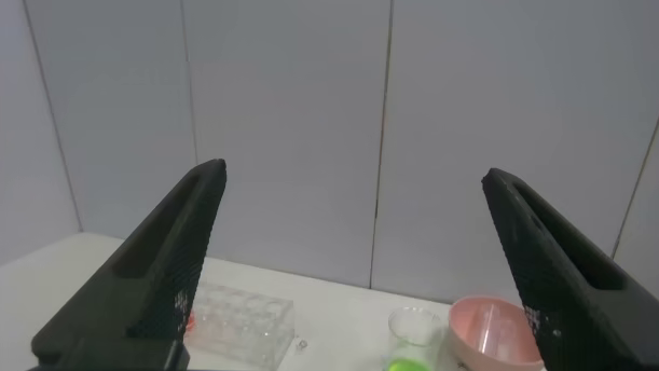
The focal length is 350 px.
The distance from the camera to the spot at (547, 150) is fifty-six centimetres.
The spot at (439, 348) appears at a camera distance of fifty-eight centimetres.
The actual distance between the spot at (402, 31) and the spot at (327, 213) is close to thirty-six centimetres.
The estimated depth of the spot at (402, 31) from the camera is fifty-seven centimetres.
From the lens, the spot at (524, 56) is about fifty-three centimetres away.
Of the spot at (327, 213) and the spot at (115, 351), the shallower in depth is the spot at (115, 351).
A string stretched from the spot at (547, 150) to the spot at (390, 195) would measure twenty-seven centimetres.
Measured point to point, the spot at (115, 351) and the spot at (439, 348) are sixty-one centimetres apart.
